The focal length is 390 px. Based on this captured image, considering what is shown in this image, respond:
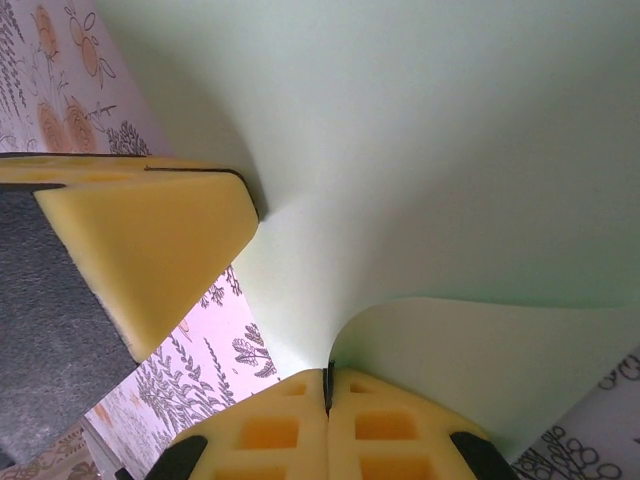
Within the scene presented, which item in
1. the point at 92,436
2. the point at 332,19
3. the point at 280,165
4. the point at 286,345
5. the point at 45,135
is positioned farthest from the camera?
the point at 92,436

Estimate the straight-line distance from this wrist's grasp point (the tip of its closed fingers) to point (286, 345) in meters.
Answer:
0.021

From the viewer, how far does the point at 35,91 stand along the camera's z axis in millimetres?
187

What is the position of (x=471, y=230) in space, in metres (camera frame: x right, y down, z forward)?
(0.023, -0.001, 0.061)

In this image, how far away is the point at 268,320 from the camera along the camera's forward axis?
0.365 ft

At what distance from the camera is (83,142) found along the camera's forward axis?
165mm

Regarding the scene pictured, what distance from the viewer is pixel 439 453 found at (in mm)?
57

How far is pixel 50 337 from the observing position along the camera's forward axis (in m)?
0.069

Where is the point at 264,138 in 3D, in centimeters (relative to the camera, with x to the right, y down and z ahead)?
(-1.3, -2.2, 8.6)

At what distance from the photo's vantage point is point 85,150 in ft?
0.546

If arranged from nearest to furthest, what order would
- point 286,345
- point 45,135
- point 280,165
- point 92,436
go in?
point 280,165, point 286,345, point 45,135, point 92,436

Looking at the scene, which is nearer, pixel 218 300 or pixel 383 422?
pixel 383 422

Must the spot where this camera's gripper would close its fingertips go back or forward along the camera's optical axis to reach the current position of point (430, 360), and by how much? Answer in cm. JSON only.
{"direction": "back", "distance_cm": 2.0}

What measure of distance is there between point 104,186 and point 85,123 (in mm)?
112

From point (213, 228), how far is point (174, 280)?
0.045ft

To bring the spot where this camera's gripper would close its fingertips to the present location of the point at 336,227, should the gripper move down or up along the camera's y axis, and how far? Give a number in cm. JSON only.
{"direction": "up", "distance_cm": 3.8}

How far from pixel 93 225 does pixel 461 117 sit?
61 mm

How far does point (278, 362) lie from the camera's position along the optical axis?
11.6 centimetres

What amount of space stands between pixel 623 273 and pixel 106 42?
14.4 cm

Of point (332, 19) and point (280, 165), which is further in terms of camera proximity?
point (280, 165)

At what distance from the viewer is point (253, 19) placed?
77mm

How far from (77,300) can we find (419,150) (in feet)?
0.210

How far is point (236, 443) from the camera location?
0.205 feet

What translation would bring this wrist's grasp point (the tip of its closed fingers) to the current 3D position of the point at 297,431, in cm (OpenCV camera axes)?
(-0.6, -0.3, -2.7)

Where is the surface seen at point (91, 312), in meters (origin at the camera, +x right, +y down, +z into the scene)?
(-0.041, 0.013, 0.069)

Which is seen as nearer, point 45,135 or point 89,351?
point 89,351
